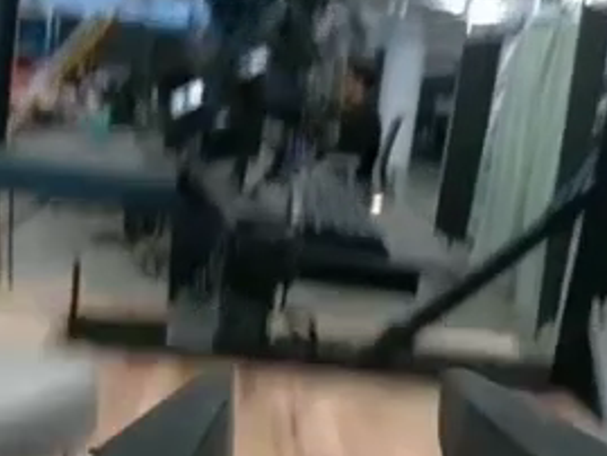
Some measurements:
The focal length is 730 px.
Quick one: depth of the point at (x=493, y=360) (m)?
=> 0.844 meters
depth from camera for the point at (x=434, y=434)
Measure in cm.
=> 65.6 centimeters
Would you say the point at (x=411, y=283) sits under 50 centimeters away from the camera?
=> No
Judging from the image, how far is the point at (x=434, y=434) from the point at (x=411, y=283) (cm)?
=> 44.6 centimeters
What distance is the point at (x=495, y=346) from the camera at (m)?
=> 0.877 meters
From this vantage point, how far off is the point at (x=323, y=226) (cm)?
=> 113.3 centimeters
